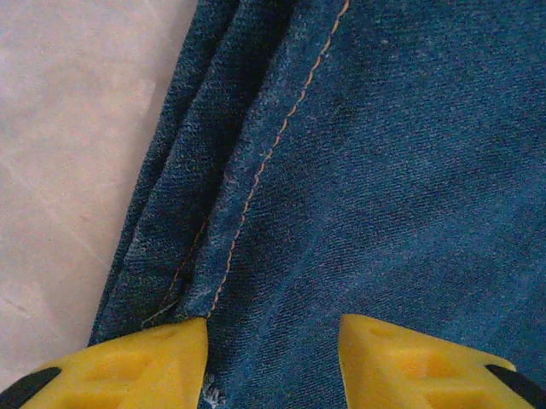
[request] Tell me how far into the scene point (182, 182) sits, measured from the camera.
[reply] That's 2.8 in.
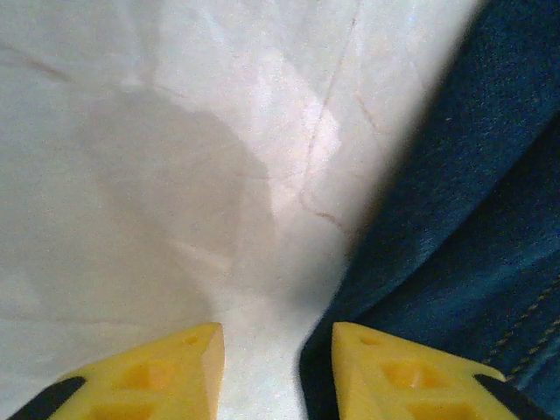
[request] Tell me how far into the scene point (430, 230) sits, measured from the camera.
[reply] That's 3.7 in.
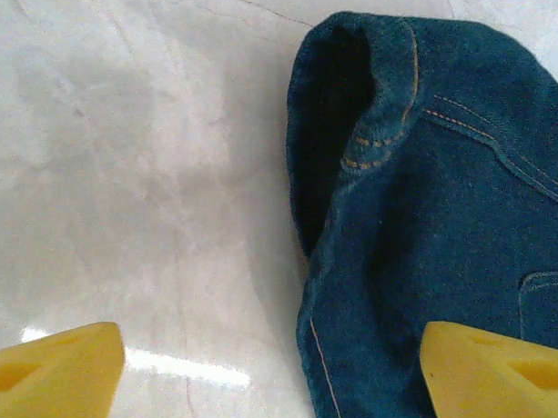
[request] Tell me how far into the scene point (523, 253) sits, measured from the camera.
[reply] That's 7.3 in.
